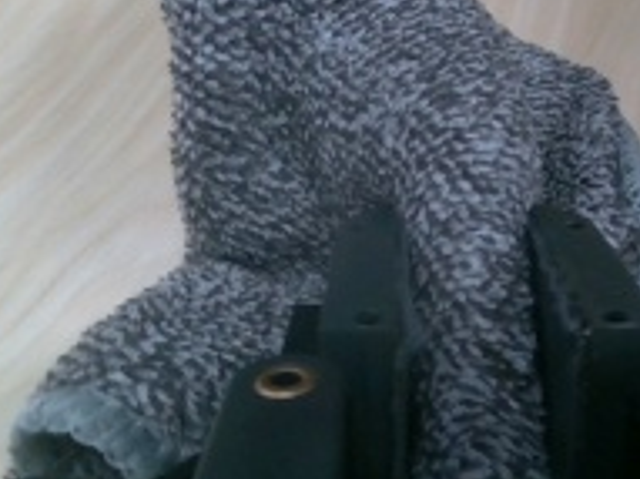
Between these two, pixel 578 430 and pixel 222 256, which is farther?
pixel 222 256

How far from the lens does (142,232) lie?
148mm

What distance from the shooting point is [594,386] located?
67mm

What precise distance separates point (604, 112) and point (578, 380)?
0.051 m

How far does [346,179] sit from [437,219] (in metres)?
0.015

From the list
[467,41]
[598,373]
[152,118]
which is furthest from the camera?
[152,118]

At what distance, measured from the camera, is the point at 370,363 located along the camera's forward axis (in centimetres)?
6.8

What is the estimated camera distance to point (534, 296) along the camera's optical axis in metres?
0.078

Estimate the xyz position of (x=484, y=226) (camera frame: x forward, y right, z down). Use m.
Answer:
(0.080, 0.018, -0.002)

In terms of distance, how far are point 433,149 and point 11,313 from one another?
90mm

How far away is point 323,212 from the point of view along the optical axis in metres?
0.095

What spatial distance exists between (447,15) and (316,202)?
2.9 centimetres

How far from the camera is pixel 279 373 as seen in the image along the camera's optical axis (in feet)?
0.219

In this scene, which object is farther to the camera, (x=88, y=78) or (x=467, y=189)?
(x=88, y=78)

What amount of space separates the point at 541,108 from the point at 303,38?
0.034 meters

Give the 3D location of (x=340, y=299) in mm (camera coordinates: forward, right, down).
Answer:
(73, 2, 6)

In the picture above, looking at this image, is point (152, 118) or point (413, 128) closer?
point (413, 128)

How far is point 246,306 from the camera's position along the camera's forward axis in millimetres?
94

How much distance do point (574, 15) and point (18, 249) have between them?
151mm

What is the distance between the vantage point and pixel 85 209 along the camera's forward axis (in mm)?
150

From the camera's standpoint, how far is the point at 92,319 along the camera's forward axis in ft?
0.451

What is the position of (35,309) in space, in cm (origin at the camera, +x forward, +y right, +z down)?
(13.8, -5.1, 1.3)

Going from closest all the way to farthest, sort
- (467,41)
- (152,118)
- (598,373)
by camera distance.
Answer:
(598,373) < (467,41) < (152,118)
